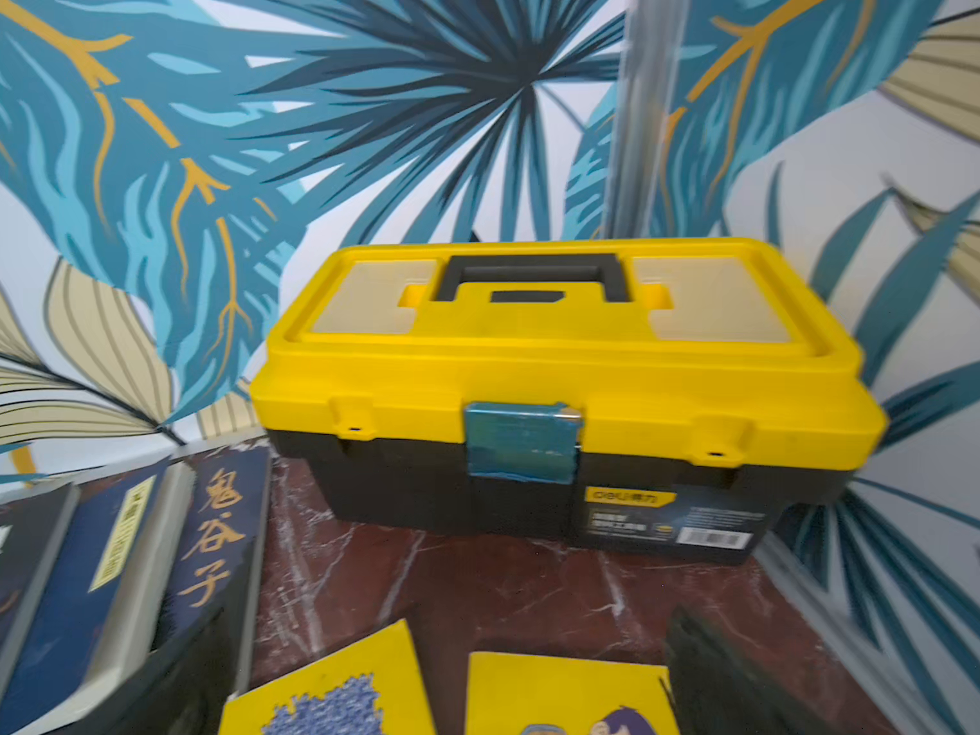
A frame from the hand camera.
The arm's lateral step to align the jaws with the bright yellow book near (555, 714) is 6.6 centimeters to the right.
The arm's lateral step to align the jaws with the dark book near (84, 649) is 23.8 centimeters to the left.
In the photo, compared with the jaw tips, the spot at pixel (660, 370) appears higher.
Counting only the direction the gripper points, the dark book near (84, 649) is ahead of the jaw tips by 11.7 centimeters.
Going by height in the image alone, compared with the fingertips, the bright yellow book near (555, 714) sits lower.
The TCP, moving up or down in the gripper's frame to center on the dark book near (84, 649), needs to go 18.8 centimeters down.
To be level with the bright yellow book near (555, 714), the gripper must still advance 8.7 centimeters.
